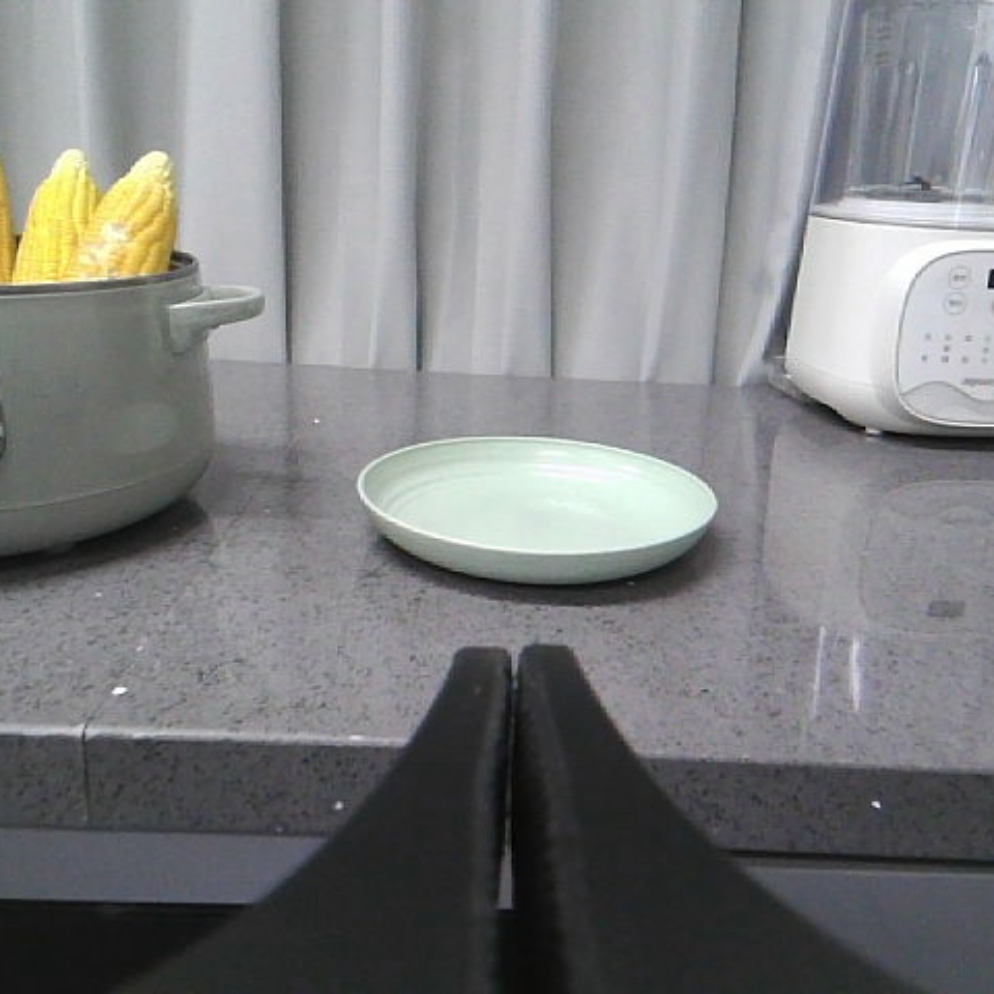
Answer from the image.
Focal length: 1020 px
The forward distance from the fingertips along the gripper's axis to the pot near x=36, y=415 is 0.34 meters.
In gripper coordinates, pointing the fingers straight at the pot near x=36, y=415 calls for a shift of 0.21 meters to the left and 0.07 meters down.
